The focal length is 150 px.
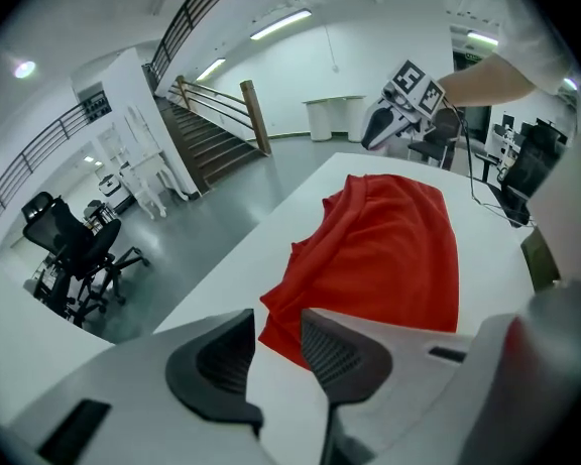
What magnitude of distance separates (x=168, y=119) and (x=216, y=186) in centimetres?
106.0

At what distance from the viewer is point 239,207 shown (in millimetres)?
1457

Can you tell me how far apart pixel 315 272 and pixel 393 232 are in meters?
0.131

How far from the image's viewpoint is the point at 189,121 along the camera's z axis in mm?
2465

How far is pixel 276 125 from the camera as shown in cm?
325.0

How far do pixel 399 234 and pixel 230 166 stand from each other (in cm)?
251.4

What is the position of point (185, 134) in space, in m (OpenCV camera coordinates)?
(-1.963, -1.908, 2.241)

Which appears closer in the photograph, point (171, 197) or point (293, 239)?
point (293, 239)

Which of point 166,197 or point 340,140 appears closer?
point 166,197

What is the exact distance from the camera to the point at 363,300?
0.154 metres

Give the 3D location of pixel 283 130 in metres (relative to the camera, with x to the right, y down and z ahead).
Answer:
(-0.120, -2.439, 3.277)

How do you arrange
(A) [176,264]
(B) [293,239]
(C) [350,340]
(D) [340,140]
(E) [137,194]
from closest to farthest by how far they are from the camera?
(C) [350,340] → (B) [293,239] → (A) [176,264] → (E) [137,194] → (D) [340,140]

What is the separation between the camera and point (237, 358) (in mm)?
77

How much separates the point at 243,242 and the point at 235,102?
129.55 inches

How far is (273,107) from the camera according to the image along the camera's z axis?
2.936 meters

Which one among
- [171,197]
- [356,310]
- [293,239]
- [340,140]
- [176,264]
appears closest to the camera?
[356,310]

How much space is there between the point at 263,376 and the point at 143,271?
1.579 metres

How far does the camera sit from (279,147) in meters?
2.800

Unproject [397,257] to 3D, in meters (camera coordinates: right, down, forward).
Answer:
(0.139, 0.031, 0.176)

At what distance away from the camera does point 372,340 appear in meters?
0.060

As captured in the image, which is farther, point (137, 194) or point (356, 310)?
point (137, 194)

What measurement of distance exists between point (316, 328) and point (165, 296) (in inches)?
47.69

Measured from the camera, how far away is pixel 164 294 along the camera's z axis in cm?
82.9
